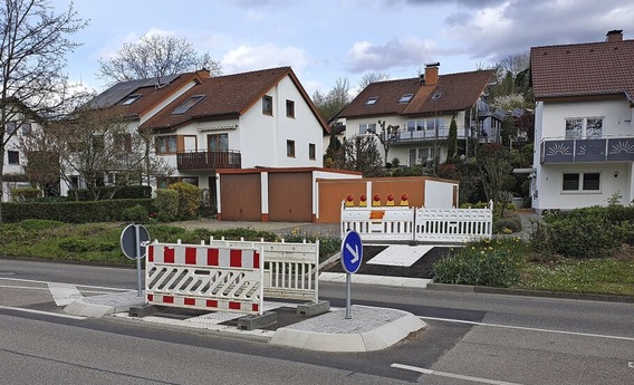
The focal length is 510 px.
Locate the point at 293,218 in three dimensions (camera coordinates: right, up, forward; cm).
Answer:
(-124, -134, 2649)

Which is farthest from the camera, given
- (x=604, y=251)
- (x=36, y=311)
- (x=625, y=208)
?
(x=625, y=208)

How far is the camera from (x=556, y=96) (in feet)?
90.6

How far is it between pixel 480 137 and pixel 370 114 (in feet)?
37.1

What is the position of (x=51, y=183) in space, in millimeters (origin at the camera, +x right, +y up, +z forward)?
(-19303, 648, 37389)

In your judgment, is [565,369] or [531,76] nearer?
[565,369]

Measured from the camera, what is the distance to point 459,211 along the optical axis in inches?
626

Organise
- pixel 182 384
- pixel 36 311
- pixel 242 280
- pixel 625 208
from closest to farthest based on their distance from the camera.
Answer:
1. pixel 182 384
2. pixel 242 280
3. pixel 36 311
4. pixel 625 208

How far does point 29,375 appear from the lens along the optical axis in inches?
209

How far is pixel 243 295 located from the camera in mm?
7185

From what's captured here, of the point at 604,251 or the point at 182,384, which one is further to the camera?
the point at 604,251

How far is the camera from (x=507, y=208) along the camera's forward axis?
1152 inches

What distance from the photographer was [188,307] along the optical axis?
769cm

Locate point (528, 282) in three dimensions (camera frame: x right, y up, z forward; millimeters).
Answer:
(4542, -1942, 10874)

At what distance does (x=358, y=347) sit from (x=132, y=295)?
5081mm

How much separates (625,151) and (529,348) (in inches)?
937

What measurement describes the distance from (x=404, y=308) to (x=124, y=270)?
8.83m

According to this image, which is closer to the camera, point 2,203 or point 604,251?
point 604,251

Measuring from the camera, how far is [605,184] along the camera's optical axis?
1097 inches

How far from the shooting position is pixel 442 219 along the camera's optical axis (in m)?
15.9

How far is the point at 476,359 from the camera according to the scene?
5.91m

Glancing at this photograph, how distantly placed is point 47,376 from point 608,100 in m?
29.6

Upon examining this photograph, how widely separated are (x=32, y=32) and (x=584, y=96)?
27162mm
